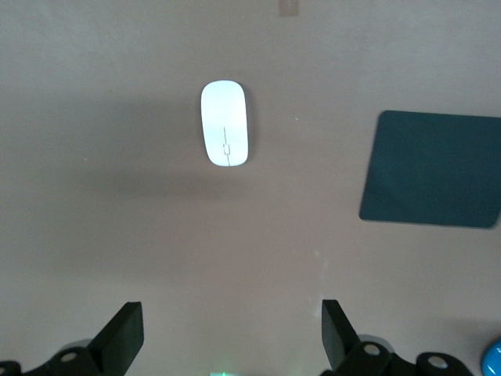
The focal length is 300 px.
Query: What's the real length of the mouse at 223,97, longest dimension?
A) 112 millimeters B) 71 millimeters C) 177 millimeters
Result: A)
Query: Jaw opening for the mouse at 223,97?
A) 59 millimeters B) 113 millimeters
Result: A)
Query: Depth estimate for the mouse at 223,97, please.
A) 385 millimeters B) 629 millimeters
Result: A)
